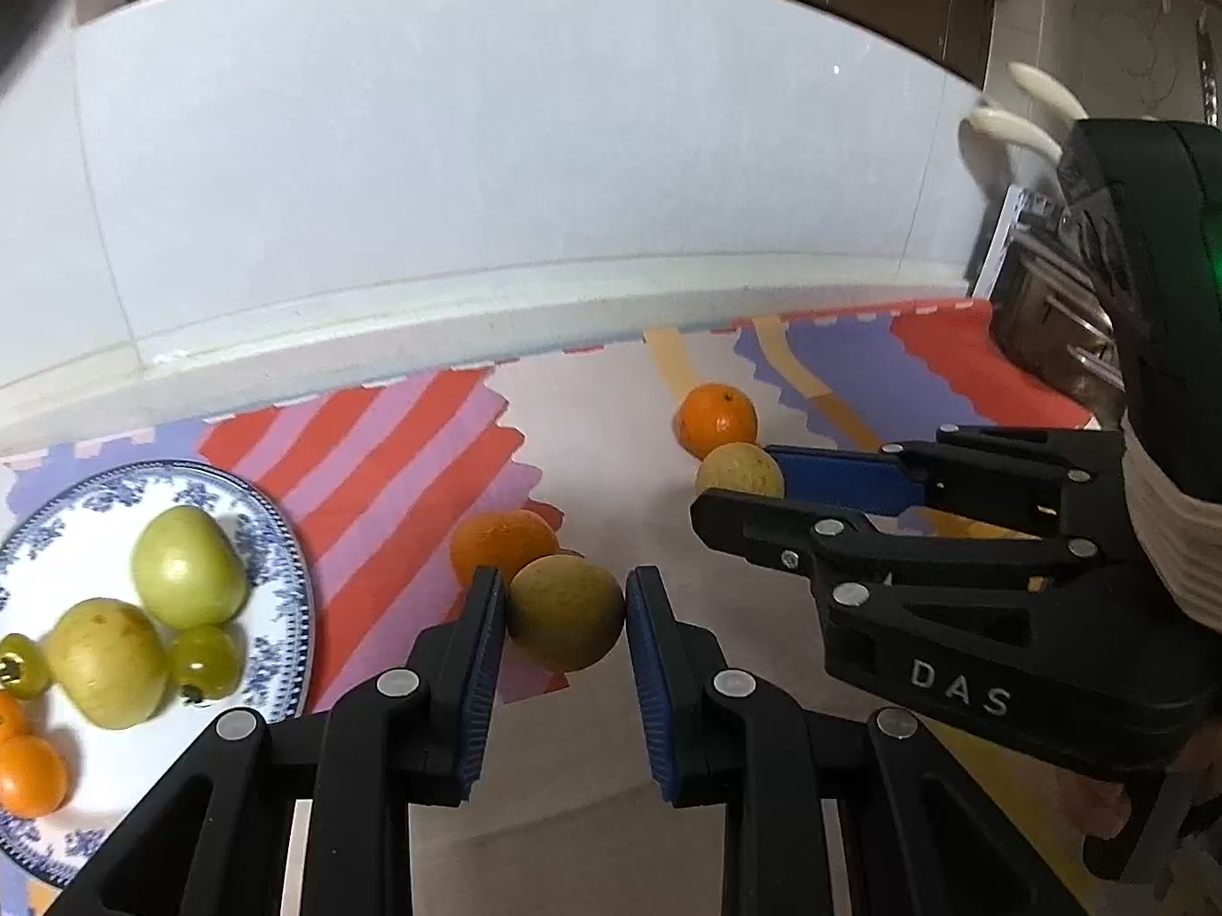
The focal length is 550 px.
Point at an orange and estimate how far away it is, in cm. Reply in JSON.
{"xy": [716, 415], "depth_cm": 25.8}
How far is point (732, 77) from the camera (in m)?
0.257
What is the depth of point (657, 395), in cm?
31.0
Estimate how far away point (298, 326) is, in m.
0.271
